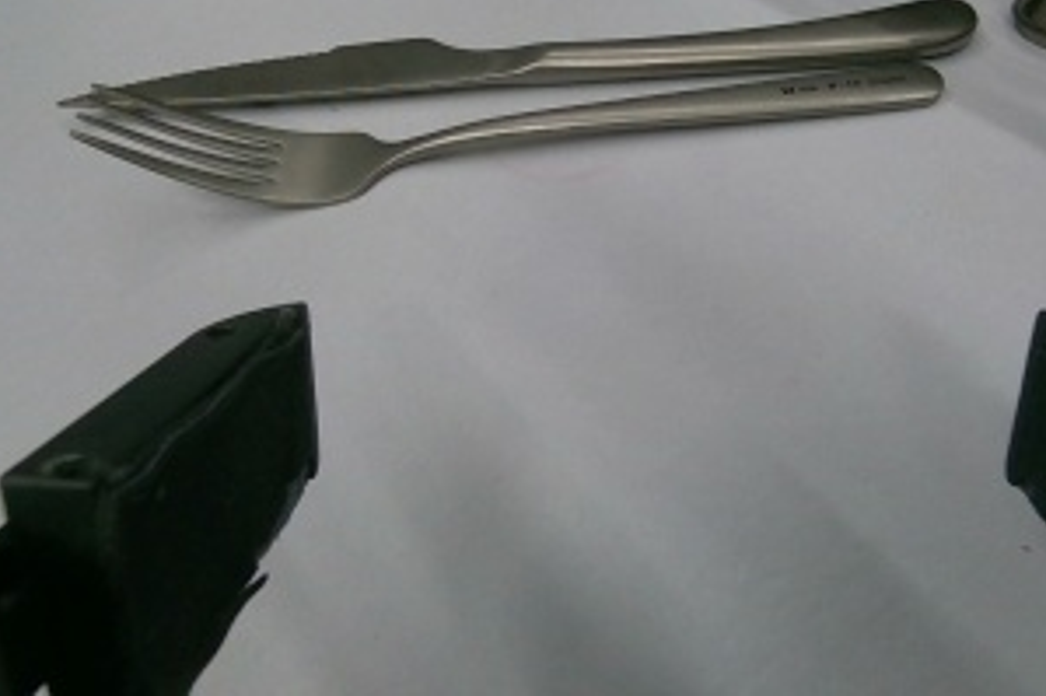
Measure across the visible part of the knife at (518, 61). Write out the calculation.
Physical span ≈ 21.5 cm
Edge pixels: (134, 91), (975, 26)
Span in pixels = √((975 - 134)² + (91 - 26)²) = 844 px
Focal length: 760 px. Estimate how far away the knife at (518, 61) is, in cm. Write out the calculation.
Distance from the camera = focal length × physical span / span in pixels = 760 × 21.5 / 844 = 19.4 cm
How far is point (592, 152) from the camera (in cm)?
17.6
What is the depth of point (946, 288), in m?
0.145
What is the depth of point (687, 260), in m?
0.155
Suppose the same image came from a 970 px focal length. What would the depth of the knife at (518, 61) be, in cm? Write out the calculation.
Distance from the camera = focal length × physical span / span in pixels = 970 × 21.5 / 844 = 24.7 cm
